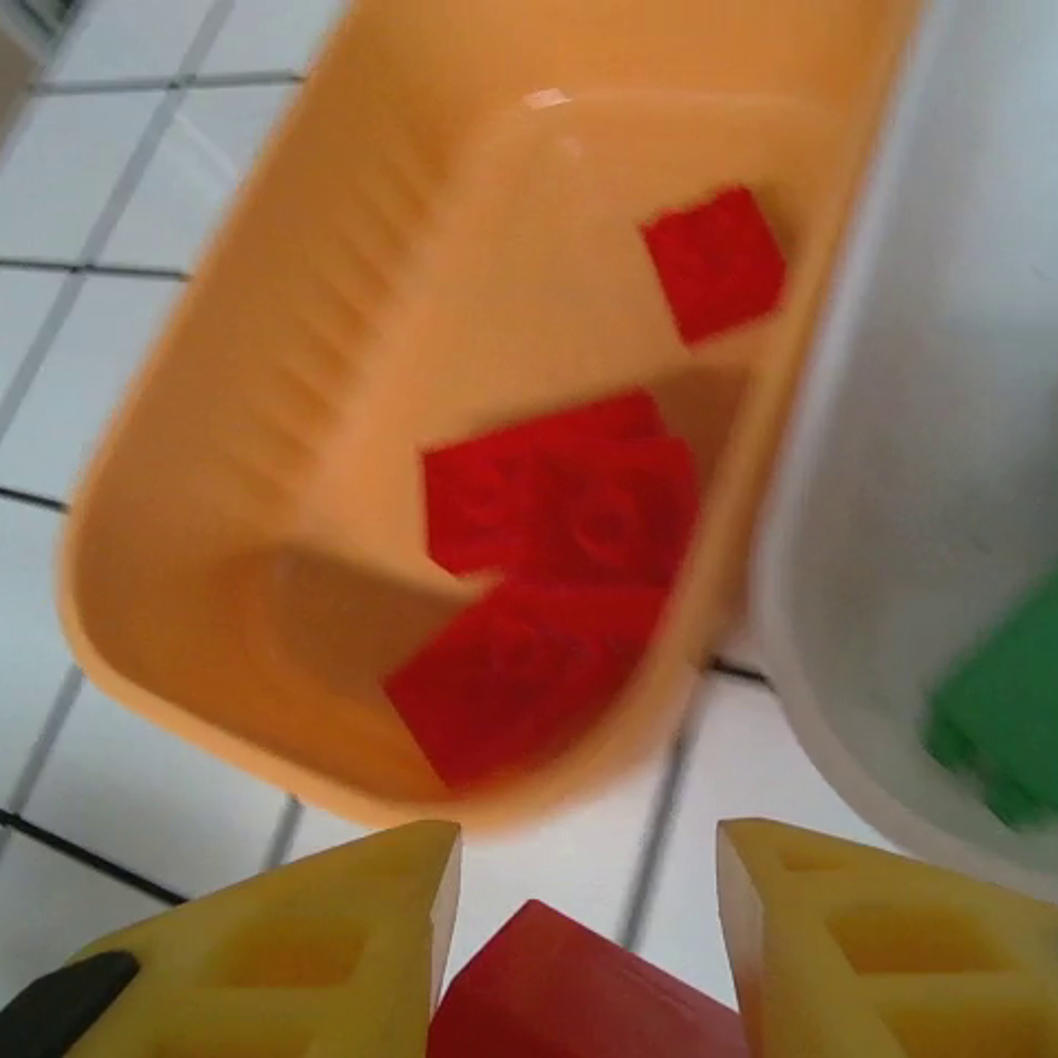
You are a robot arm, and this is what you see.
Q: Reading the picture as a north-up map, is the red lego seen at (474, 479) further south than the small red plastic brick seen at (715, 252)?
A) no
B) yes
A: B
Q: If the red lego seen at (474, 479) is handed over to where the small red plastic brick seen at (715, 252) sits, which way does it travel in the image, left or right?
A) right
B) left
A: A
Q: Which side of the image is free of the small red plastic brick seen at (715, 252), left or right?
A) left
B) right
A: A
